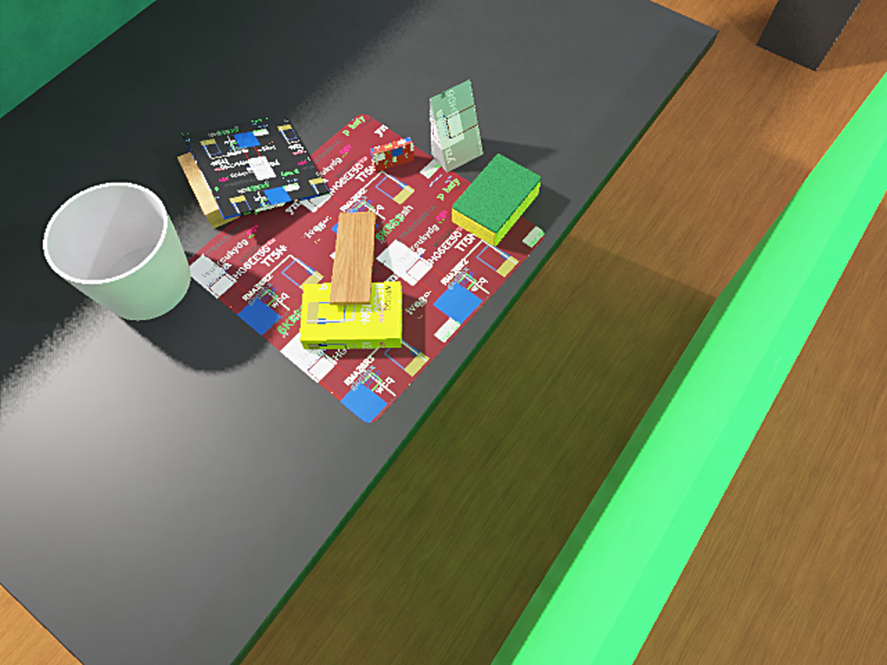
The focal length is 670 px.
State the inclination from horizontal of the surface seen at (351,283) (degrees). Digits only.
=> 13
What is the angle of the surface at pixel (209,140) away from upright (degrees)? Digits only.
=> 75
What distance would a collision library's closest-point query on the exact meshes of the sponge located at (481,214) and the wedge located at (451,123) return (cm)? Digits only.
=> 3.6
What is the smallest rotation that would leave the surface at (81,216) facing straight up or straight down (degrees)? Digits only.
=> 85
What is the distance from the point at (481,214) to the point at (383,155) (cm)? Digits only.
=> 17.1
